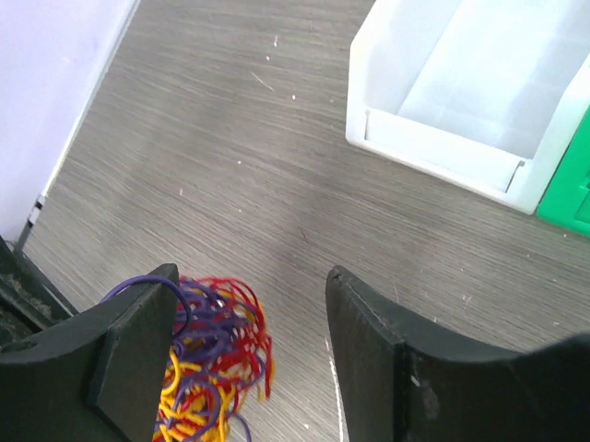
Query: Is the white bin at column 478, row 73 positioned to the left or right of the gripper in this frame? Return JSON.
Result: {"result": "right"}
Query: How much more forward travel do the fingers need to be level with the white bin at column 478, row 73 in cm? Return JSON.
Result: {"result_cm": 16.6}
